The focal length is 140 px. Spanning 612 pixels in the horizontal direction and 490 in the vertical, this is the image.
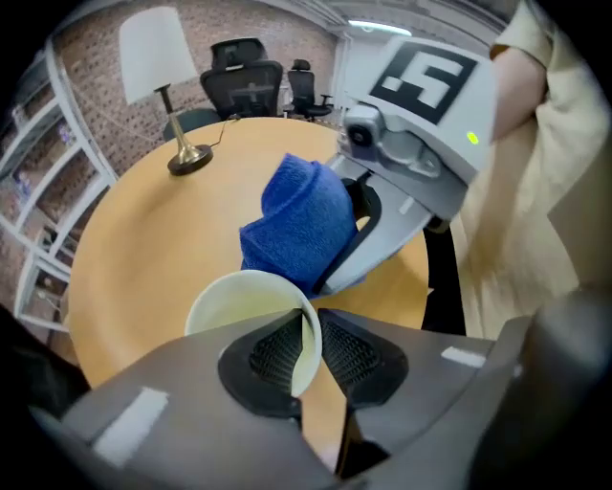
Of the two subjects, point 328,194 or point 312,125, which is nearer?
point 328,194

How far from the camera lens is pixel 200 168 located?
11.31 inches

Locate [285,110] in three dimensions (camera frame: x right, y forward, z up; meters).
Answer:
(-0.219, 1.116, 1.273)

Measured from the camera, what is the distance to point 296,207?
0.096 metres

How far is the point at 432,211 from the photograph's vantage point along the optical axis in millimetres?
88

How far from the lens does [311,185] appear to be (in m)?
0.094

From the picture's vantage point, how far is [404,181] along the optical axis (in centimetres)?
9.7

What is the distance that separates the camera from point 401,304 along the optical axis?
167 mm

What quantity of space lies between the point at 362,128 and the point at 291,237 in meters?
0.096

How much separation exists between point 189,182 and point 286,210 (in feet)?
1.054

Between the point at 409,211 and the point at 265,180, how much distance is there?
262mm

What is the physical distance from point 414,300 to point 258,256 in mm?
214

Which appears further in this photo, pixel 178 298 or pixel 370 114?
pixel 178 298

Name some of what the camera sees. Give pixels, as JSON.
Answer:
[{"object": "pale mug", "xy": [239, 307]}]

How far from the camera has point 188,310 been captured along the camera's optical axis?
141 mm

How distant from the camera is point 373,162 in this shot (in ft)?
0.350

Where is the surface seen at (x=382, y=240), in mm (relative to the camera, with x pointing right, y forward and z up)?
(57, 103, 0)

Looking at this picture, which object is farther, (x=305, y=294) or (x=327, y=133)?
(x=327, y=133)
